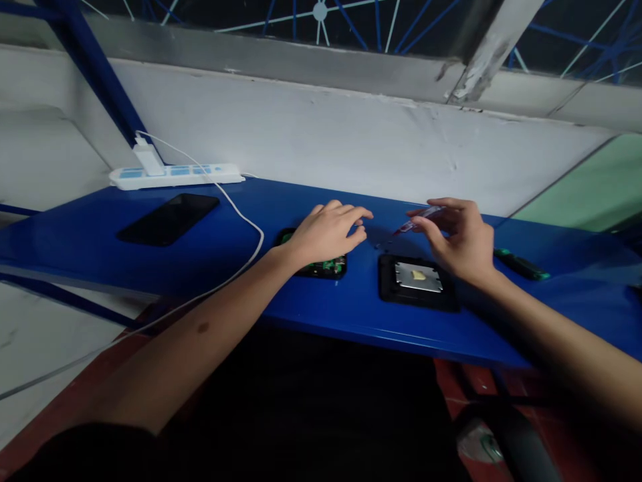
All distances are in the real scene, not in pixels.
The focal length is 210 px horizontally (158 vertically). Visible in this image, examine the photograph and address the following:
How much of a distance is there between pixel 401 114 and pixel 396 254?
323 mm

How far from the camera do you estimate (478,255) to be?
9.22 inches

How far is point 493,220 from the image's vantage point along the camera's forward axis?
20.67 inches

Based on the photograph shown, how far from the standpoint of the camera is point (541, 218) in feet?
1.573

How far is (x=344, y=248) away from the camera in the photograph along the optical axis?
10.64 inches

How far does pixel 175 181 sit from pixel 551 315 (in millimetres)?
642

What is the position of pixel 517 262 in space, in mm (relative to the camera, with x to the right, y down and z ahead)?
(329, 47, 342)

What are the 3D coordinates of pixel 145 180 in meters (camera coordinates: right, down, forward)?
(-0.349, -0.160, 0.425)

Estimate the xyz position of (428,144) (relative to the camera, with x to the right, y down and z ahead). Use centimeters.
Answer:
(20.7, -24.5, 39.5)

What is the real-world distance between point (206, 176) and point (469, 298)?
0.554 meters

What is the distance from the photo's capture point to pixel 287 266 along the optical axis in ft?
0.796

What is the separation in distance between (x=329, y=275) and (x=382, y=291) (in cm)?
7.7

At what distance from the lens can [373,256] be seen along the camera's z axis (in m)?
0.338

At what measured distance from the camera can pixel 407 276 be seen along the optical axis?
29.8 centimetres

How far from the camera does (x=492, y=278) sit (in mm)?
234

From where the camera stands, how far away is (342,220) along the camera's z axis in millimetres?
265

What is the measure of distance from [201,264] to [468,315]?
0.367m
